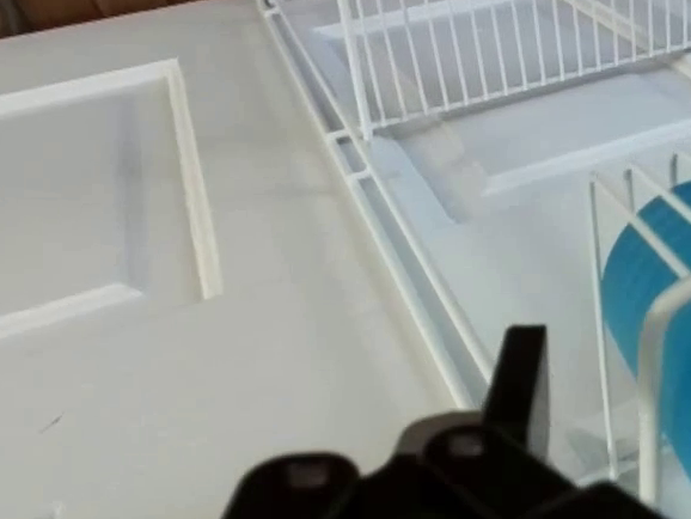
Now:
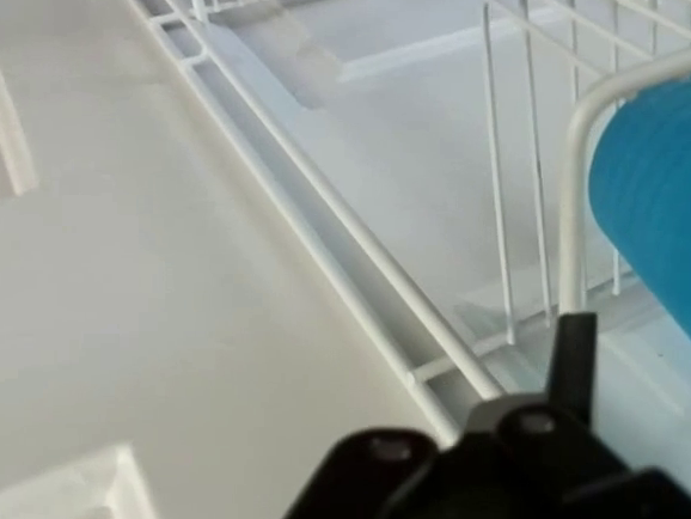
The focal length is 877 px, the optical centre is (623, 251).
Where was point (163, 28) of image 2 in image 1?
[337, 142]
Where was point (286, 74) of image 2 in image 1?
[437, 187]
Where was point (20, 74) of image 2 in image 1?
[218, 183]
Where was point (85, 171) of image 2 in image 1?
[261, 278]
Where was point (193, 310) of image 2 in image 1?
[336, 419]
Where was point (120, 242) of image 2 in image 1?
[282, 348]
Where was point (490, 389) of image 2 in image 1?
out of view
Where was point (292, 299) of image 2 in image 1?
[422, 414]
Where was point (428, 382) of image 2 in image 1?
hidden
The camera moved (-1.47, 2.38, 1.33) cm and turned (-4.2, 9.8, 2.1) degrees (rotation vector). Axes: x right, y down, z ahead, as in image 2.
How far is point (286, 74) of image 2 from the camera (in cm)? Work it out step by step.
Match in image 1: (437, 187)
Lens distortion: small
With the camera's turn undone = (437, 187) rotated by (4.2, -9.8, -2.1) degrees = (267, 127)
Shift in y = 127 - 74 = 53 px
Pixels from centre = 127 - 251 = -124 px
Depth = (focal length × move down - pixels from centre × move ahead) / shift = (877 × 2.38 - (-124) × 1.33) / 53 = (2087.26 - (-164.92)) / 53 = 2252.18 / 53 = 42.5 cm
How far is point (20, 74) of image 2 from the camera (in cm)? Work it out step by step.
Match in image 1: (218, 183)
Lens distortion: small
With the camera's turn undone = (218, 183) rotated by (4.2, -9.8, -2.1) degrees = (10, 127)
Shift in y = 127 - 74 = 53 px
Pixels from centre = 127 - 251 = -124 px
Depth = (focal length × move down - pixels from centre × move ahead) / shift = (877 × 2.38 - (-124) × 1.33) / 53 = (2087.26 - (-164.92)) / 53 = 2252.18 / 53 = 42.5 cm
